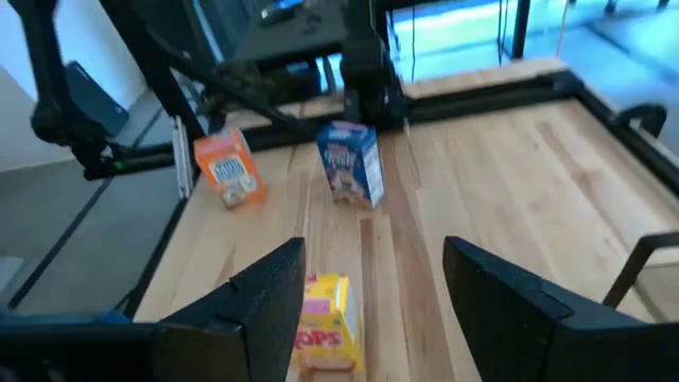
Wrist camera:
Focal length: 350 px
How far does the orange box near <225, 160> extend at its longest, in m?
0.122 meters

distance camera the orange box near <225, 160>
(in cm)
53.0 centimeters

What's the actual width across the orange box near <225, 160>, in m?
0.077 meters

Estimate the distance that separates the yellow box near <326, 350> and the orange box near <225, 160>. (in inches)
13.0 inches

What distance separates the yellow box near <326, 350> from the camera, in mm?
328 millimeters

